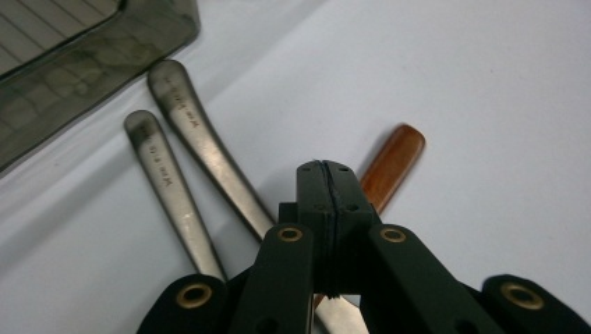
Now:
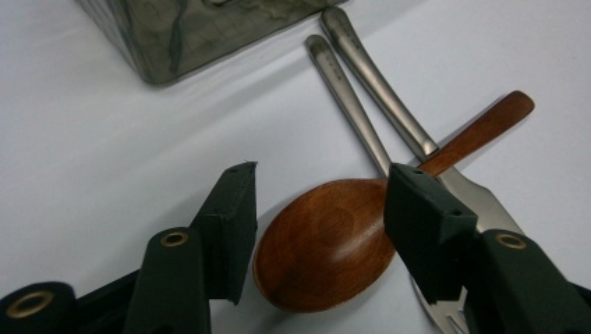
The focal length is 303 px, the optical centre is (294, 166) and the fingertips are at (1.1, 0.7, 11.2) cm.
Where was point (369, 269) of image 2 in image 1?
out of view
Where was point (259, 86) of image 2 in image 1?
[54, 217]
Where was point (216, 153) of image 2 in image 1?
out of view
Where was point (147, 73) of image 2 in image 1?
out of view
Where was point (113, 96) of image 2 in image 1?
out of view
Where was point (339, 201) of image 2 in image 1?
out of view
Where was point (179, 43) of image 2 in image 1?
out of view
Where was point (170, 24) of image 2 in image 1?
out of view
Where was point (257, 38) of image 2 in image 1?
[48, 134]
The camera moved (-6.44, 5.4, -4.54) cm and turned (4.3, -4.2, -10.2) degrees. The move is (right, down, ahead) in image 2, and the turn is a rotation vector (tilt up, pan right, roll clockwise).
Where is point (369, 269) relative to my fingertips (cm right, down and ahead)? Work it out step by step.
Match in image 1: out of view, so can't triangulate
Estimated depth ≈ 9.7 cm
Right of the camera = (x − centre x) × depth ÷ focal length = (369 − 294) × 9.7 ÷ 303 = 2.4 cm
Down from the camera = (y − centre y) × depth ÷ focal length = (269 − 166) × 9.7 ÷ 303 = 3.3 cm
From the fingertips = (right, down, depth) − fingertips = (2.4, 3.3, 9.7) − (1.1, 0.7, 11.2) = (1.3, 2.6, -1.5) cm
Between the fingers? no
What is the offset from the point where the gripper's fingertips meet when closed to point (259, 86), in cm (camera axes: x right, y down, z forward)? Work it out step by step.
Match in image 1: (54, 217)
Lens distortion: small
Without the rotation = (54, 217) rotated by (-4.3, 4.2, 10.2) degrees = (79, 197)
Shift in x = 79 − 259 = -180 px
Pixels from centre = 79 − 294 = -215 px
Depth = (focal length × move right − pixels from centre × move ahead) ÷ shift = (303 × (-6.44) − (-215) × (-4.54)) ÷ (-180) = (-1951.32 − 976.1) ÷ (-180) = -2927.42 ÷ (-180) = 16.3 cm
Right of the camera = (x − centre x) × depth ÷ focal length = (259 − 294) × 16.3 ÷ 303 = -1.9 cm
Down from the camera = (y − centre y) × depth ÷ focal length = (86 − 166) × 16.3 ÷ 303 = -4.3 cm
From the fingertips = (right, down, depth) − fingertips = (-1.9, -4.3, 16.3) − (1.1, 0.7, 11.2) = (-3.0, -5.0, 5.1) cm
Between the fingers? no
